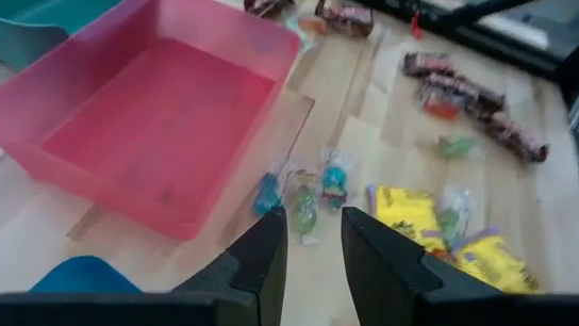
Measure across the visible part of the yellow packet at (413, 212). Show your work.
True span: about 7.7 cm
Endpoints: (370, 185), (439, 229)
Span in the image = sqrt((439 - 370)^2 + (229 - 185)^2) = 82 px
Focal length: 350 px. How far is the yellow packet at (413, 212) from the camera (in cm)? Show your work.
Depth = focal length * true span / span in the image = 350 * 7.7 / 82 = 32.9 cm
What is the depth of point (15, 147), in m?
0.25
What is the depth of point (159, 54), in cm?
41.5
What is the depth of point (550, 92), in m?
0.57
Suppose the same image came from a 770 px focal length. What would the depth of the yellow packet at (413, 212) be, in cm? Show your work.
Depth = focal length * true span / span in the image = 770 * 7.7 / 82 = 72.3 cm
